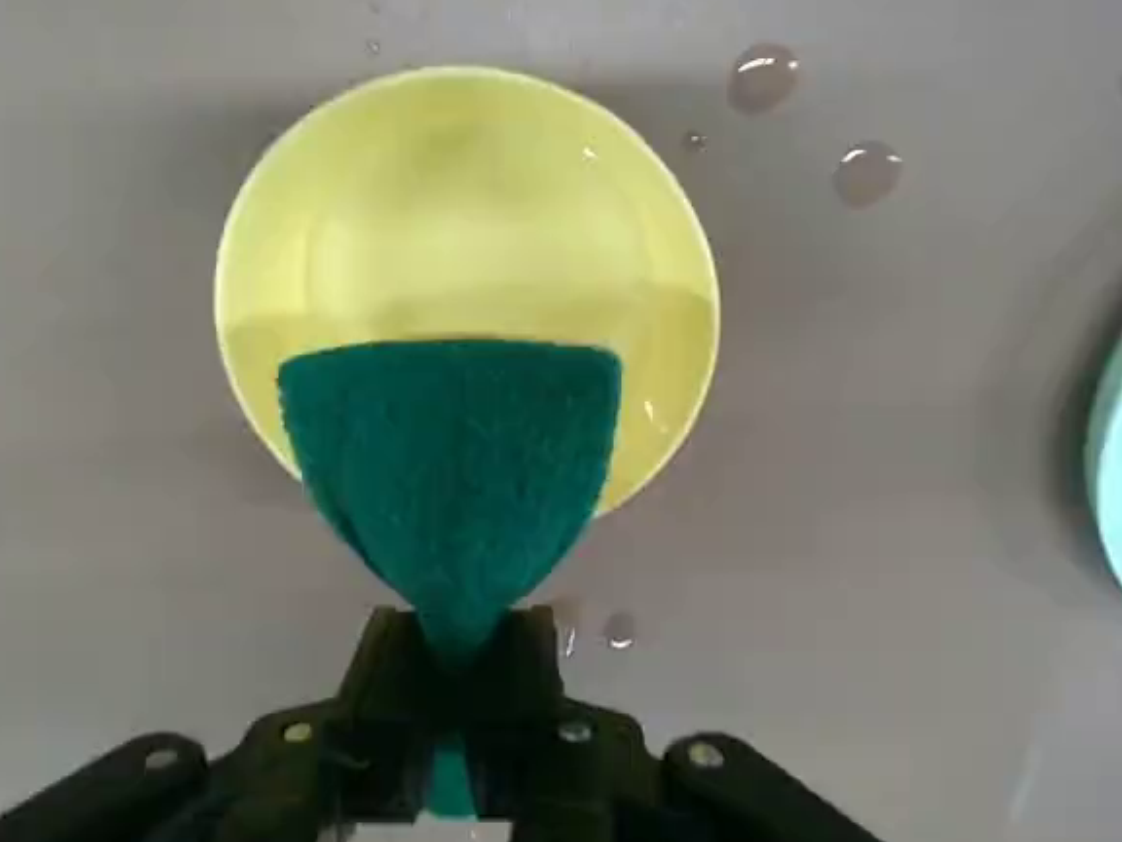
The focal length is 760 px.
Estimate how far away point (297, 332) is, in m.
0.204
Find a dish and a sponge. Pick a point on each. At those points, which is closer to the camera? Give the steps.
Dish: at (466, 227), depth ≈ 20.8 cm
Sponge: at (450, 480), depth ≈ 12.6 cm
Comparison: 12.6 < 20.8
Closer: sponge
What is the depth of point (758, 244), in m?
0.214
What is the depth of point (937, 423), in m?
0.236
